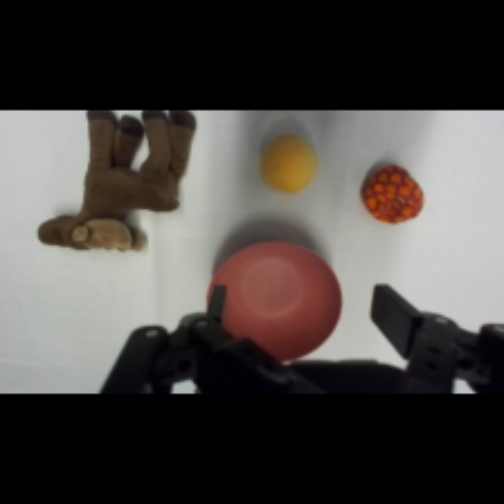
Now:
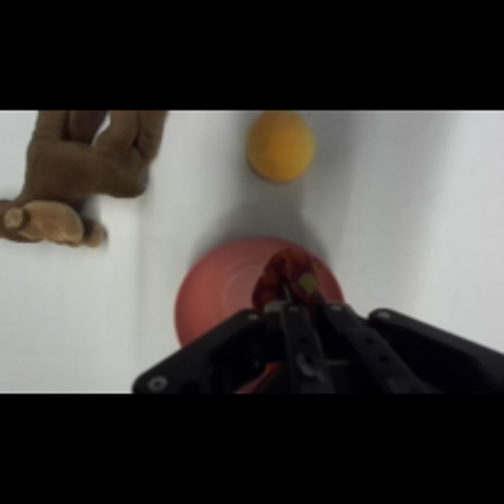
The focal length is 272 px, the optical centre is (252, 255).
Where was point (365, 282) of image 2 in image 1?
[361, 271]
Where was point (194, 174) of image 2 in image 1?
[217, 187]
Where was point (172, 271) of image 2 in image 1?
[200, 266]
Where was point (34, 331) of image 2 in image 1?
[92, 317]
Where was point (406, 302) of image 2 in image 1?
[395, 286]
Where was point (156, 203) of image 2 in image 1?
[186, 212]
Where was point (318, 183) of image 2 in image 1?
[321, 191]
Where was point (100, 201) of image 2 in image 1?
[140, 212]
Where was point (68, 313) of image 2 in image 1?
[118, 302]
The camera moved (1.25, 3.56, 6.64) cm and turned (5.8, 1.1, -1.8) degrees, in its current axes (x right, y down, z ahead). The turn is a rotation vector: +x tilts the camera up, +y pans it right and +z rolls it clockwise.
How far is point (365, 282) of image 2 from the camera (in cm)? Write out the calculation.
Match in image 1: (361, 271)
Lens distortion: small
Without the rotation = (361, 271) rotated by (-5.8, -1.1, 1.8) degrees = (355, 302)
Disparity in y = 302 - 282 = 20 px
Pixels from centre = 302 - 255 = 47 px
Depth = (focal length · move down - pixels from centre · move ahead) / disparity = (272 · 3.56 - 47 · 6.64) / 20 = (968.32 - 312.08) / 20 = 656.24 / 20 = 32.8 cm
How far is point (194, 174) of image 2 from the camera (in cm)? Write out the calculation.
Match in image 1: (217, 187)
Lens distortion: small
Without the rotation = (217, 187) rotated by (-5.8, -1.1, 1.8) degrees = (214, 214)
Disparity in y = 214 - 174 = 40 px
Pixels from centre = 214 - 255 = -41 px
Depth = (focal length · move down - pixels from centre · move ahead) / disparity = (272 · 3.56 - (-41) · 6.64) / 40 = (968.32 - (-272.24)) / 40 = 1240.56 / 40 = 31.0 cm
